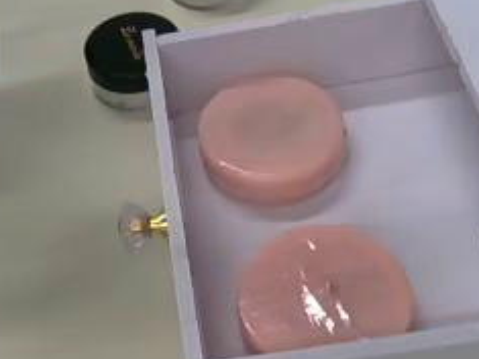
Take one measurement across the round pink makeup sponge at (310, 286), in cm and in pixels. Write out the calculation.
Physical span ≈ 5.3 cm
Endpoints: (238, 297), (404, 273)
Span in pixels = sqrt((404 - 238)^2 + (297 - 273)^2) = 168 px
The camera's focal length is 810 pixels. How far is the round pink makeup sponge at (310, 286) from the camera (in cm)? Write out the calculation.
Depth = focal length * physical span / span in pixels = 810 * 5.3 / 168 = 25.6 cm
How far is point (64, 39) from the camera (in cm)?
48.0
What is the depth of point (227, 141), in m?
0.293
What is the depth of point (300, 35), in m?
0.301
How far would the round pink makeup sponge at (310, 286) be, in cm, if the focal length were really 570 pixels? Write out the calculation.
Depth = focal length * physical span / span in pixels = 570 * 5.3 / 168 = 18.0 cm
